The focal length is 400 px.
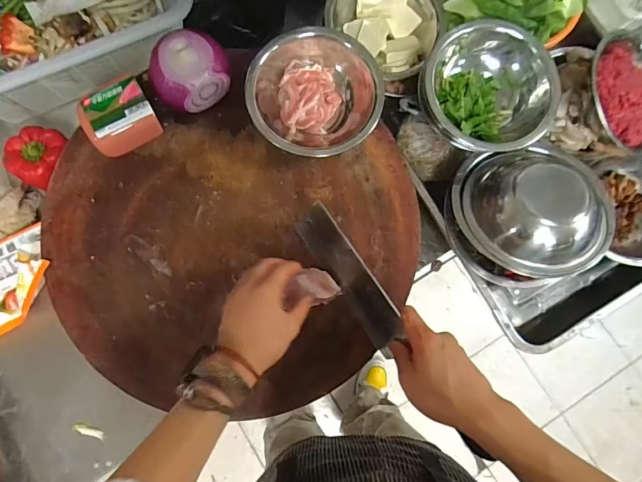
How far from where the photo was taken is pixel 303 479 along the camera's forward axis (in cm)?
55.2

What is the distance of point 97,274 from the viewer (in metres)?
0.488

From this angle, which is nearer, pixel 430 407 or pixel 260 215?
pixel 430 407

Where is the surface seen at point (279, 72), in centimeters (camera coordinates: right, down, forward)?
(-5.9, -23.0, 54.2)

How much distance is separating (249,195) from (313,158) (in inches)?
3.94

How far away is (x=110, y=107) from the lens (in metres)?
0.465

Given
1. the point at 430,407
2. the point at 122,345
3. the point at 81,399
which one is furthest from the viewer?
the point at 81,399

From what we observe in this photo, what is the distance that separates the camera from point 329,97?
0.541 metres

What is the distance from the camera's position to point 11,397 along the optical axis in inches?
20.69

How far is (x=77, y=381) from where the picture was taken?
53.3 cm

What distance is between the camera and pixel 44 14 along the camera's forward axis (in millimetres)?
549

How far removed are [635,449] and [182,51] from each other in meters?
1.759

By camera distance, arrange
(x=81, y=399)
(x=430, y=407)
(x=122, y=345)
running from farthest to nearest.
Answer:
1. (x=81, y=399)
2. (x=122, y=345)
3. (x=430, y=407)

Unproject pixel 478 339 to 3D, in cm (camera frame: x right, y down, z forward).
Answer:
(51.6, 32.6, 137.8)

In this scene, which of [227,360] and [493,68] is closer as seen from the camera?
[227,360]

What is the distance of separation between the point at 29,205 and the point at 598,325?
164.9cm

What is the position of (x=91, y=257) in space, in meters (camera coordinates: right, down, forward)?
(-0.298, 0.021, 0.491)

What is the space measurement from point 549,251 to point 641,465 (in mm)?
1349

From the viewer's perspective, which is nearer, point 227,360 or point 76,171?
point 227,360

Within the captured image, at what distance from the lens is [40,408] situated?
1.711ft

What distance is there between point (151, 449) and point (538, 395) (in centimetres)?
139.0

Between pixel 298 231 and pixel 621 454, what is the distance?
149.7cm

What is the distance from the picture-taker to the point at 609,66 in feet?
1.862
